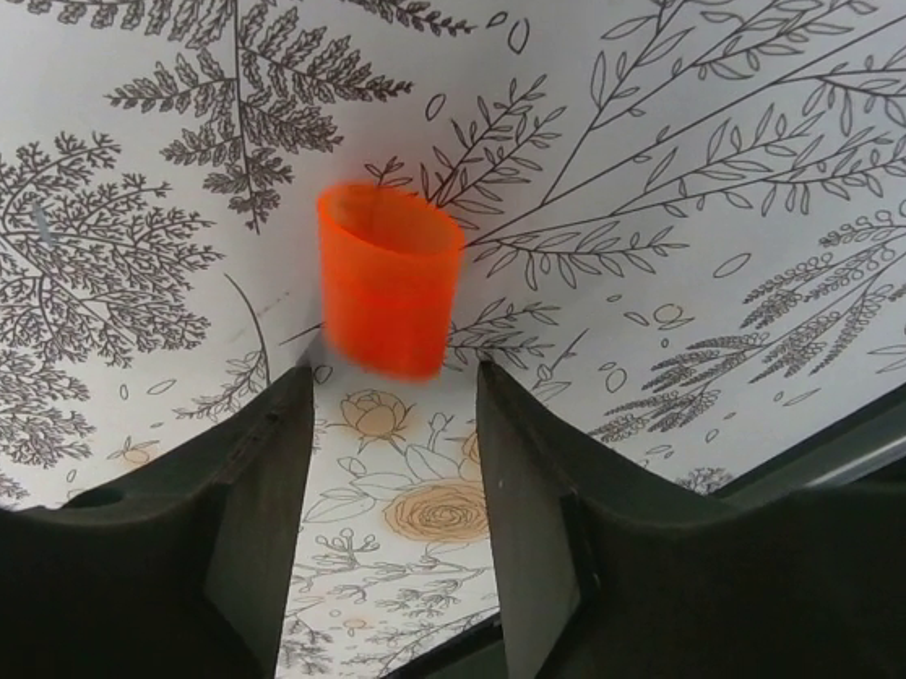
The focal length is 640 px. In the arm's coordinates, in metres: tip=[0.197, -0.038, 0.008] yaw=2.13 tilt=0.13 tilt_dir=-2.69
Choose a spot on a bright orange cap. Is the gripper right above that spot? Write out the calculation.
Bright orange cap: pixel (390, 247)
Spot straight below the gripper: (394, 374)
Error right in the image ≈ 0.000 m
Error up in the image ≈ 0.043 m
Image right, in the arm's axes = (cos(yaw), sin(yaw)) = (cos(2.13), sin(2.13)) = (-0.531, 0.848)
Image up, in the arm's axes = (-sin(yaw), cos(yaw)) = (-0.848, -0.531)
Move = error right · image right + error up · image up = 0.000 · (-0.531, 0.848) + 0.043 · (-0.848, -0.531) = (-0.036, -0.023) m
Target = tip + move = (0.197, -0.038) + (-0.036, -0.023) = (0.161, -0.061) m
Distance to move = √((-0.036)² + (-0.023)²) = 0.043 m
Lined up (within 0.02 m)? 0.043 ≥ 0.02, so no
